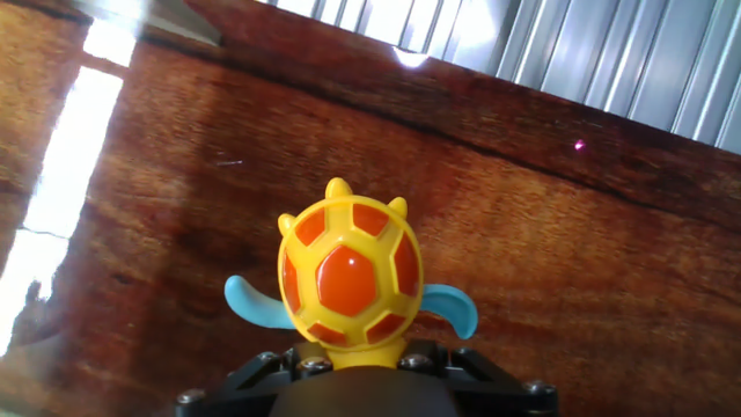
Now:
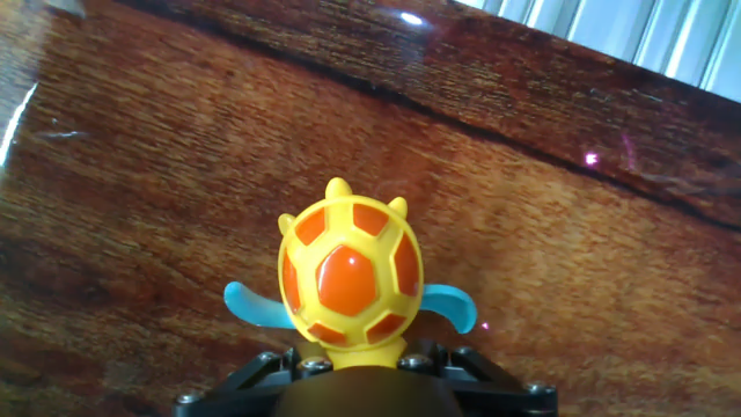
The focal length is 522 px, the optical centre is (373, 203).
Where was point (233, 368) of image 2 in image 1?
hidden
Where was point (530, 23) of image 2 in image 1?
[516, 81]
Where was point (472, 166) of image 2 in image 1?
[481, 172]
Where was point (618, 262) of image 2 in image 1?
[574, 229]
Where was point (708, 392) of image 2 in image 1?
[633, 308]
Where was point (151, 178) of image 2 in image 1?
[280, 187]
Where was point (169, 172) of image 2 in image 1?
[292, 182]
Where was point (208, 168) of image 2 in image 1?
[316, 179]
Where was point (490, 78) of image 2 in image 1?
[491, 116]
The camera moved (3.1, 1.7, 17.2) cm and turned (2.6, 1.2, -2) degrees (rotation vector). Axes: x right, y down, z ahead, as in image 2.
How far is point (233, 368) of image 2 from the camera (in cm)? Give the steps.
Same point in image 1: hidden, so can't triangulate
Depth ≈ 28.8 cm
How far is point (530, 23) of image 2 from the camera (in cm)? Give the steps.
Same point in image 1: (516, 81)
Lens distortion: small
Without the rotation = (516, 81) rotated by (-2.6, -1.2, 2) degrees = (507, 111)
Parallax in y = 111 - 23 = 88 px
Pixels from centre = 111 - 203 = -92 px
Depth = (focal length × move down - pixels from centre × move ahead) / parallax = (522 × 1.7 - (-92) × 17.2) / 88 = (887.4 - (-1582.4)) / 88 = 2469.8 / 88 = 28.1 cm
